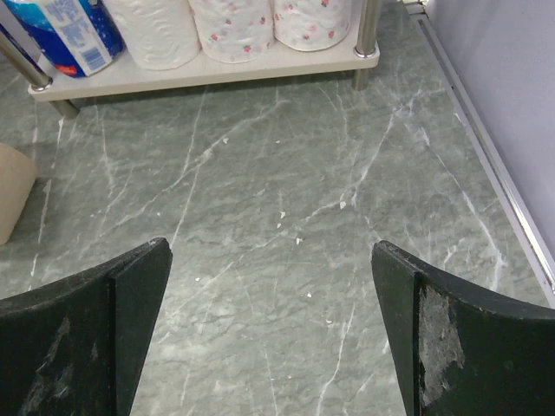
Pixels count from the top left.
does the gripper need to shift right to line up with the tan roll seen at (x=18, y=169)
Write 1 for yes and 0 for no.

0

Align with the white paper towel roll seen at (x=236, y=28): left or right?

left

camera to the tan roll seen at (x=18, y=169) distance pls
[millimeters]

434

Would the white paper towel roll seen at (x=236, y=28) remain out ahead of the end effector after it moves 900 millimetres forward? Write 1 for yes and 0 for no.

0

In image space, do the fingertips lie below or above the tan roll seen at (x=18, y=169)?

below

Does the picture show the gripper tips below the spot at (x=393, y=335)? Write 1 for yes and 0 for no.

0

